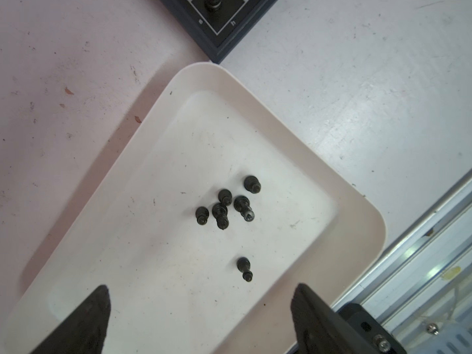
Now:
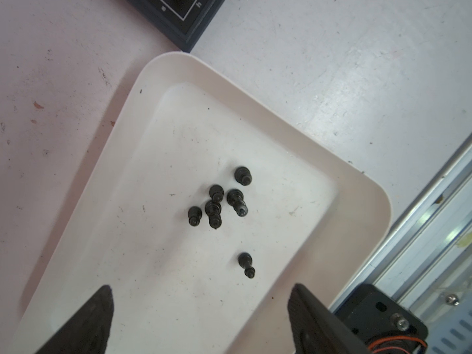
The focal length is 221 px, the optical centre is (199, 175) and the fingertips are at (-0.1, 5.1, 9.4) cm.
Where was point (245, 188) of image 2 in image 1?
[252, 196]
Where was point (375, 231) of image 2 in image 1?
[369, 253]
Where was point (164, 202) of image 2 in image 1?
[175, 199]
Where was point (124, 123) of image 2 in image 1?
[150, 121]
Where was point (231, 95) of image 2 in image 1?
[252, 108]
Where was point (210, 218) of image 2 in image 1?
[218, 219]
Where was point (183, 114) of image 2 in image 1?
[203, 119]
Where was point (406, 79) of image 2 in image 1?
[411, 118]
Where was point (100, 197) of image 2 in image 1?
[115, 185]
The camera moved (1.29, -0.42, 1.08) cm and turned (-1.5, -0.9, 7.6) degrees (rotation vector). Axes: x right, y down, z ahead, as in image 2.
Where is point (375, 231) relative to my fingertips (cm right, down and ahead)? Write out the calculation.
In image 1: (369, 253)
Lens distortion: small
Without the rotation = (369, 253) rotated by (1.5, 0.9, -7.6) degrees = (382, 224)
Shift in x = 382 - 375 = 7 px, too small to triangulate
Depth ≈ 15.1 cm
Right of the camera ≈ 12.1 cm
Down from the camera ≈ 3.6 cm
From the fingertips = (right, down, depth) - fingertips = (12.1, 3.6, 15.1) - (-0.1, 5.1, 9.4) = (12.2, -1.5, 5.7) cm
Between the fingers? no
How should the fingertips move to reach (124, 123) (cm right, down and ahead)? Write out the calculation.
In image 1: (150, 121)
Lens distortion: small
Without the rotation = (150, 121) rotated by (1.5, 0.9, -7.6) degrees = (146, 122)
Shift in x = 146 - 124 = 22 px
Pixels from centre = 146 - 199 = -53 px
Depth = (focal length · move right - pixels from centre · move ahead) / shift = (221 · 1.29 - (-53) · 1.08) / 22 = (285.09 - (-57.24)) / 22 = 342.33 / 22 = 15.6 cm
Right of the camera ≈ -5.3 cm
Down from the camera ≈ -3.4 cm
From the fingertips = (right, down, depth) - fingertips = (-5.3, -3.4, 15.6) - (-0.1, 5.1, 9.4) = (-5.2, -8.5, 6.2) cm
Between the fingers? no
